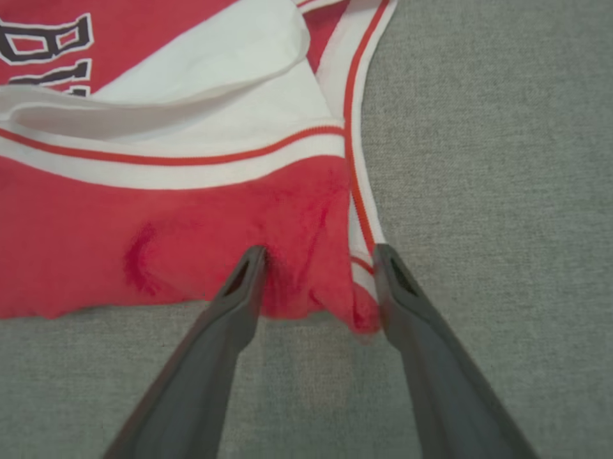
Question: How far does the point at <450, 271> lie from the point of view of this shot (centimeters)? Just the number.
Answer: 12.2

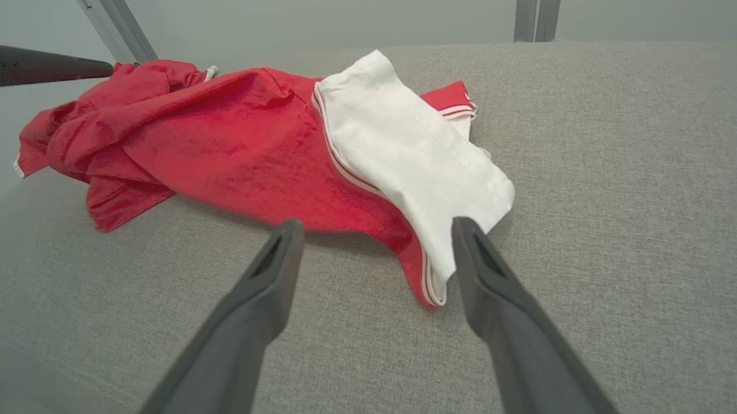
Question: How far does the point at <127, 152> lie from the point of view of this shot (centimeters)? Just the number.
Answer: 33.2

